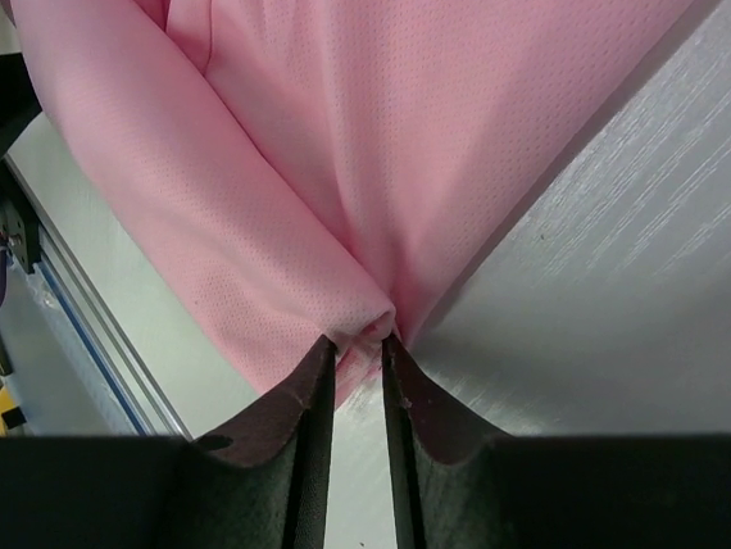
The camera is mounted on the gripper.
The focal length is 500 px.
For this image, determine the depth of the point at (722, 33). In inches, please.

About 3.1 in.

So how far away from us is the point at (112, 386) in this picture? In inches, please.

About 14.4 in.

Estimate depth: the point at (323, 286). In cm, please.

About 13.9 cm.

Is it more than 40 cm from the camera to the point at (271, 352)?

No.

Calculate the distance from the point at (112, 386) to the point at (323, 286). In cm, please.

About 29.7 cm.

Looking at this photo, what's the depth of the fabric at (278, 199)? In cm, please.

About 15.2 cm.

